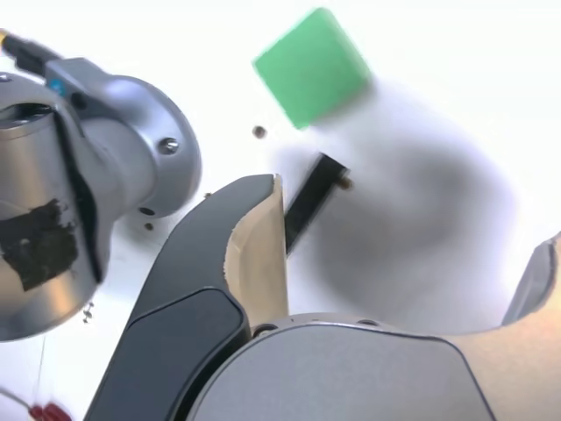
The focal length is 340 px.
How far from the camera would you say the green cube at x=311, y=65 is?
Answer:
about 6.1 in
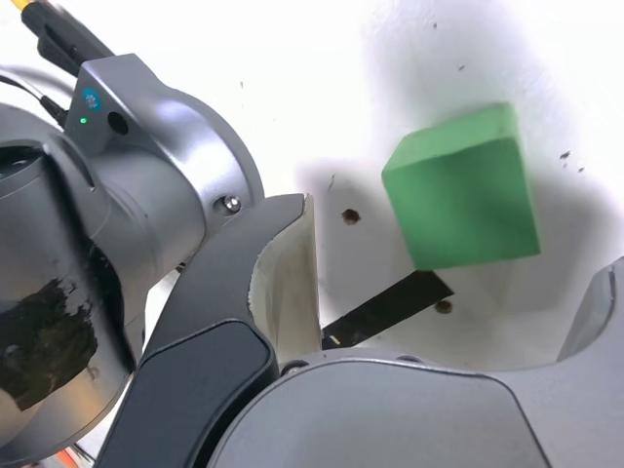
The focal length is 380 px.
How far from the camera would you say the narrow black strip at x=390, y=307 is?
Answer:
about 8.1 in
